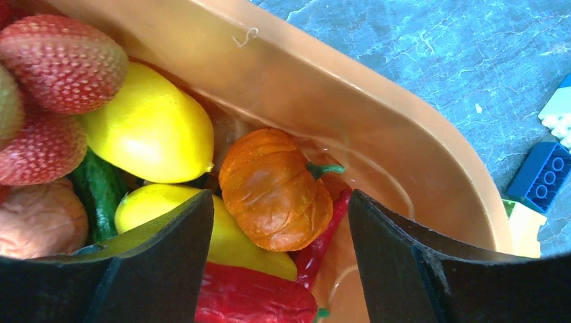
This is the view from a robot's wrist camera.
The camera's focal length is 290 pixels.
[INFO] estimated depth of the small orange pumpkin at (x=273, y=188): 15 centimetres
[INFO] camera-to-pixel (x=81, y=24) distance: 11 centimetres
[INFO] pixel (x=471, y=182) camera range: 10 centimetres
[INFO] estimated 3D distance, the small orange pumpkin at (x=273, y=188) to pixel (x=177, y=157): 6 centimetres
[INFO] camera-to-pixel (x=177, y=157) distance: 16 centimetres
[INFO] pixel (x=390, y=56) range from camera: 27 centimetres
